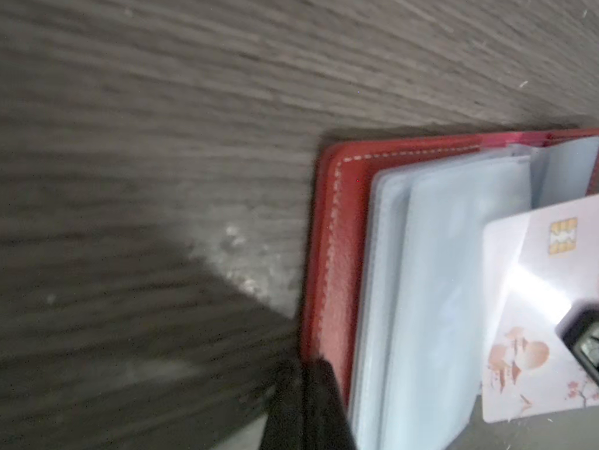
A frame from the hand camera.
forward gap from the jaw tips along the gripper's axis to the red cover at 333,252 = 0.6 centimetres
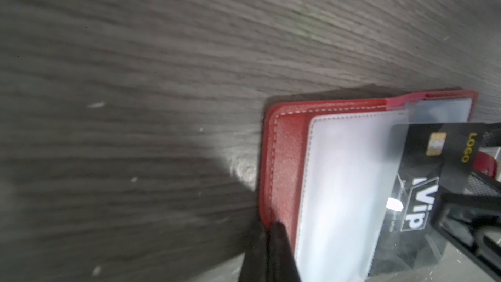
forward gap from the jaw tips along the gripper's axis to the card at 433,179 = 3.1 centimetres
